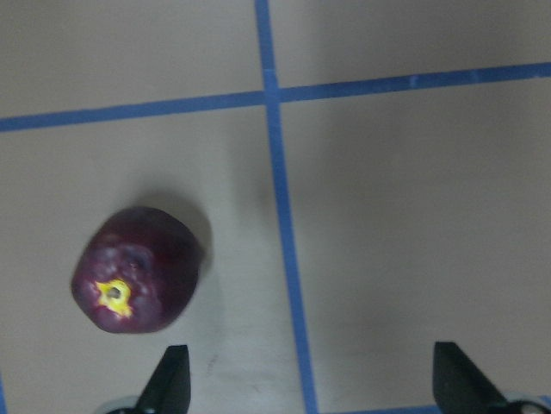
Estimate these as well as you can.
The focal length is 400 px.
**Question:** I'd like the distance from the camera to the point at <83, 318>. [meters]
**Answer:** 0.300 m from the camera.

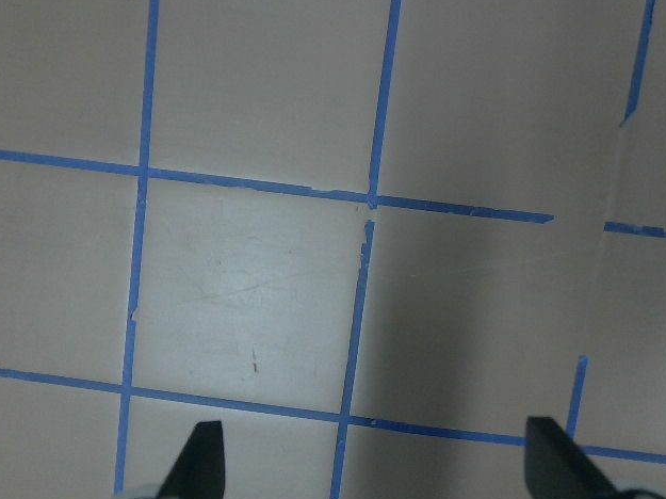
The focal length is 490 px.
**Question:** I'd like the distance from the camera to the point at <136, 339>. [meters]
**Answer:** 0.532 m from the camera.

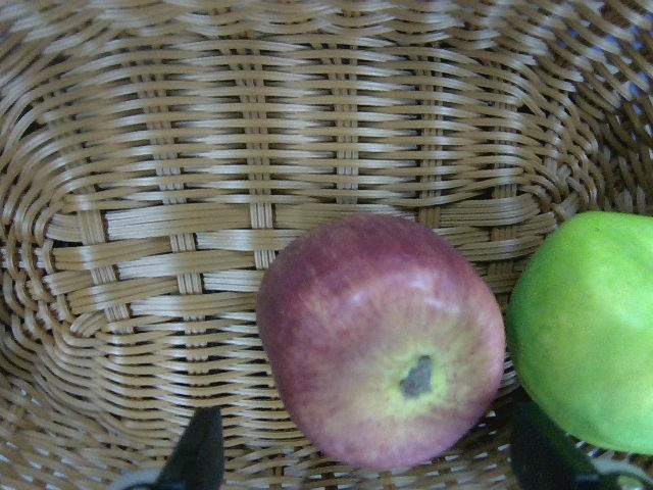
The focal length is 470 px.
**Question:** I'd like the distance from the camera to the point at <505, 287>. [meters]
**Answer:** 0.210 m from the camera.

